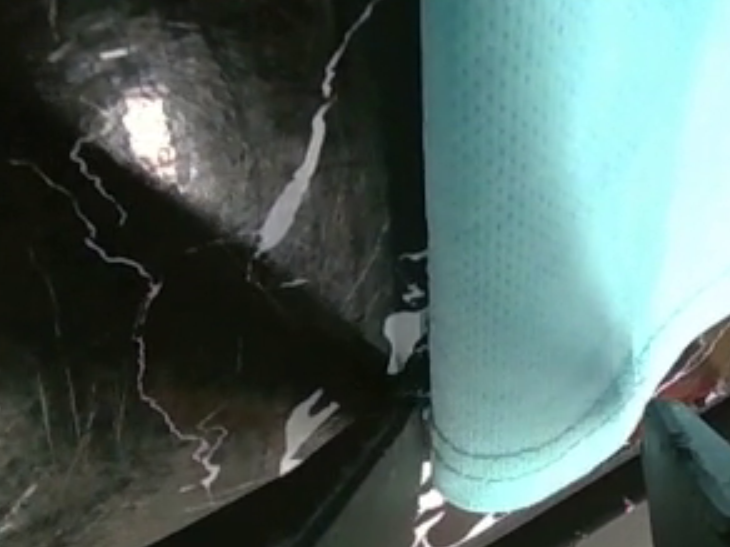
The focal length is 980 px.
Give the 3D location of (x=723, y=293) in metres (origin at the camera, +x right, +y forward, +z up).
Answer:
(0.062, 0.162, -0.003)

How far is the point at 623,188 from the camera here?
4.60 inches

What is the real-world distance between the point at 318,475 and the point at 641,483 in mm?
171

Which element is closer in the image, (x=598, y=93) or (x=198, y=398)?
(x=598, y=93)

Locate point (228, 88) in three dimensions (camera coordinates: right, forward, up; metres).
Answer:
(-0.012, 0.092, 0.017)

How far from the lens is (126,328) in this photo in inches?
4.26

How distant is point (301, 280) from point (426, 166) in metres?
0.021

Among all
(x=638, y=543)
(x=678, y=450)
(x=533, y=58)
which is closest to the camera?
(x=533, y=58)

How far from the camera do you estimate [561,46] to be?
0.303 ft

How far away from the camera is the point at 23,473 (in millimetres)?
118

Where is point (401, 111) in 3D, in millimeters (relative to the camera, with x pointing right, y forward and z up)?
(4, 104, 17)

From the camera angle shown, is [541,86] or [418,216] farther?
[418,216]

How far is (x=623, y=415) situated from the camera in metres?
0.150

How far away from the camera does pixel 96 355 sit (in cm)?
10.9

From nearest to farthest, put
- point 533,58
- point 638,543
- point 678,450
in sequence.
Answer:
point 533,58
point 678,450
point 638,543

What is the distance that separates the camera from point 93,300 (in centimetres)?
10.3

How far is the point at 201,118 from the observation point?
0.305ft

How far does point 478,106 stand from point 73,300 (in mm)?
44

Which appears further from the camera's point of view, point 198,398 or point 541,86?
point 198,398

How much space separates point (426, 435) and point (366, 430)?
0.040 m

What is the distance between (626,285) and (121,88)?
2.90 inches

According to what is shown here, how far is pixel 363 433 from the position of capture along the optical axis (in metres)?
0.125

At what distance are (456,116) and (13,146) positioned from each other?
0.131 ft
